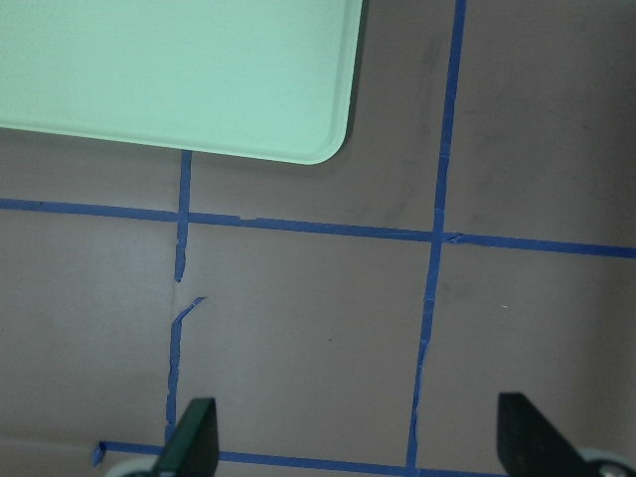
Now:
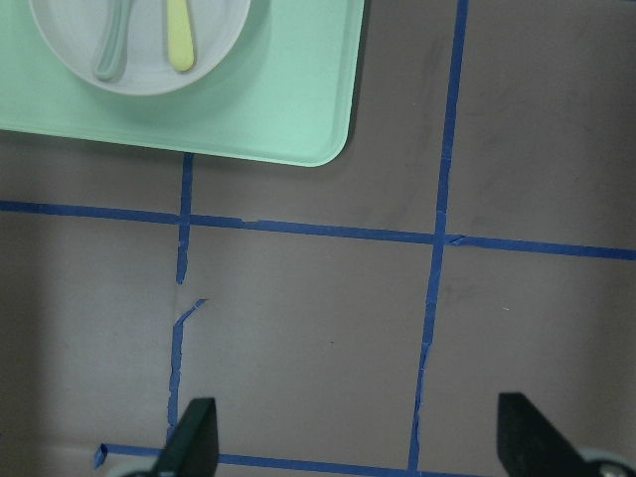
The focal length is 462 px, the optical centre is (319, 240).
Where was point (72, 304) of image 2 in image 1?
[70, 302]
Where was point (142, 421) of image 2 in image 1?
[141, 419]
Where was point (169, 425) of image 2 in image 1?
[168, 423]
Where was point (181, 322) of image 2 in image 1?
[179, 320]
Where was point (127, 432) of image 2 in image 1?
[126, 430]
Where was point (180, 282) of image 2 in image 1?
[178, 280]
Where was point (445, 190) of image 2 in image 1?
[443, 188]
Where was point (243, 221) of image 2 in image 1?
[242, 219]
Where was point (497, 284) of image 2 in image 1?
[495, 282]
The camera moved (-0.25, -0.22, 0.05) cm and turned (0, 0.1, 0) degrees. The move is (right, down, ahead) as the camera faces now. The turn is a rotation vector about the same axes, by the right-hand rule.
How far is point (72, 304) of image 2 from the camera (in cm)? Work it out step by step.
In image 1: (70, 302)
Lens distortion: small
With the camera's turn undone = (70, 302) rotated by (0, -0.1, 0) degrees = (69, 302)
Parallax in x = 69 - 72 = -3 px, too small to triangulate
Depth by eye ≈ 44.5 cm
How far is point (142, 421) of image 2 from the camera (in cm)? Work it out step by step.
In image 1: (141, 419)
Lens distortion: small
With the camera's turn undone = (141, 419) rotated by (0, -0.1, 0) degrees = (140, 419)
Parallax in x = 140 - 142 = -2 px, too small to triangulate
Depth by eye ≈ 45.2 cm
